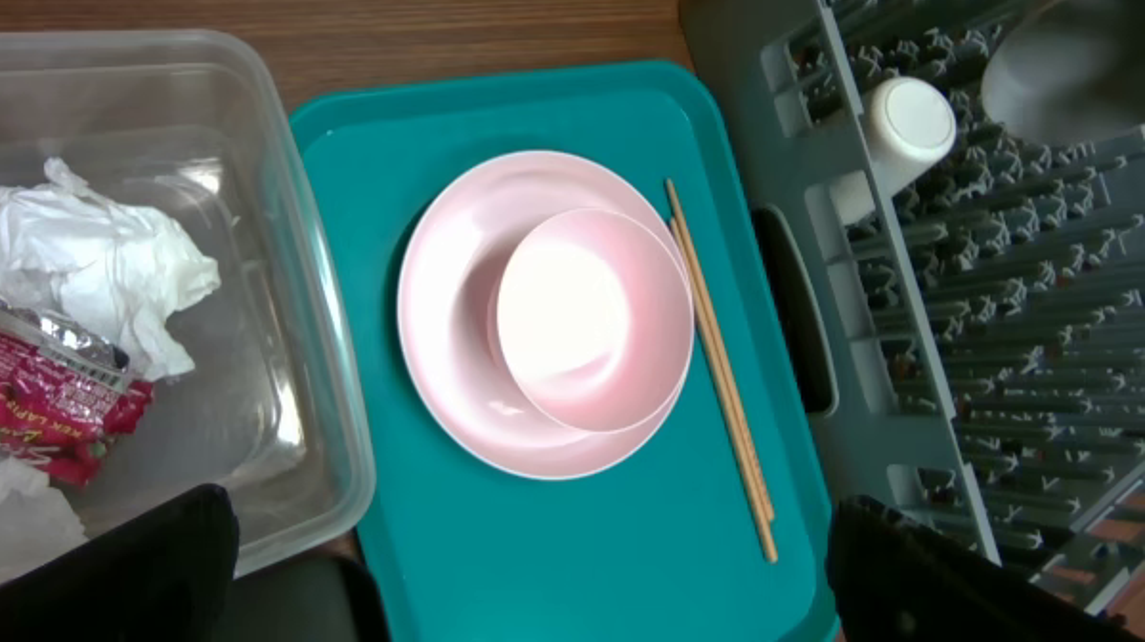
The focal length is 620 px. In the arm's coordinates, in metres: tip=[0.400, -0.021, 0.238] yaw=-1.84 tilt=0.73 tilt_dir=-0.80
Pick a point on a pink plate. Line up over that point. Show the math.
Pink plate: pixel (448, 337)
Where the gripper would land: (366, 447)
Error right in the picture ~ 0.057 m
Error up in the picture ~ 0.051 m
Picture right, in the arm's axes = (cos(yaw), sin(yaw)) = (cos(-1.84), sin(-1.84)) = (-0.266, -0.964)
Picture up, in the arm's axes = (-sin(yaw), cos(yaw)) = (0.964, -0.266)
Move = error right * picture right + error up * picture up = 0.057 * (-0.266, -0.964) + 0.051 * (0.964, -0.266) = (0.034, -0.069) m
New position = tip + move = (0.400, -0.021) + (0.034, -0.069) = (0.434, -0.090) m
Length of the move = sqrt(0.034**2 + (-0.069)**2) = 0.077 m
Lined up to begin with (within 0.02 m)? 0.077 >= 0.02, so no
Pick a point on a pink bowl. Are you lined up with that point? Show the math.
Pink bowl: pixel (589, 318)
Where the gripper would land: (366, 447)
Error right in the picture ~ 0.143 m
Error up in the picture ~ 0.067 m
Picture right, in the arm's axes = (cos(yaw), sin(yaw)) = (cos(-1.84), sin(-1.84)) = (-0.266, -0.964)
Picture up, in the arm's axes = (-sin(yaw), cos(yaw)) = (0.964, -0.266)
Move = error right * picture right + error up * picture up = 0.143 * (-0.266, -0.964) + 0.067 * (0.964, -0.266) = (0.027, -0.156) m
New position = tip + move = (0.400, -0.021) + (0.027, -0.156) = (0.427, -0.177) m
Length of the move = sqrt(0.027**2 + (-0.156)**2) = 0.158 m
Lined up (within 0.02 m)? 0.158 >= 0.02, so no
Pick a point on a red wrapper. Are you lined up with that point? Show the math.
Red wrapper: pixel (18, 404)
Where the gripper would land: (366, 447)
Error right in the picture ~ -0.118 m
Error up in the picture ~ 0.014 m
Picture right, in the arm's axes = (cos(yaw), sin(yaw)) = (cos(-1.84), sin(-1.84)) = (-0.266, -0.964)
Picture up, in the arm's axes = (-sin(yaw), cos(yaw)) = (0.964, -0.266)
Move = error right * picture right + error up * picture up = -0.118 * (-0.266, -0.964) + 0.014 * (0.964, -0.266) = (0.045, 0.110) m
New position = tip + move = (0.400, -0.021) + (0.045, 0.110) = (0.445, 0.089) m
Length of the move = sqrt(0.045**2 + 0.110**2) = 0.119 m
Lined up (within 0.02 m)? 0.119 >= 0.02, so no
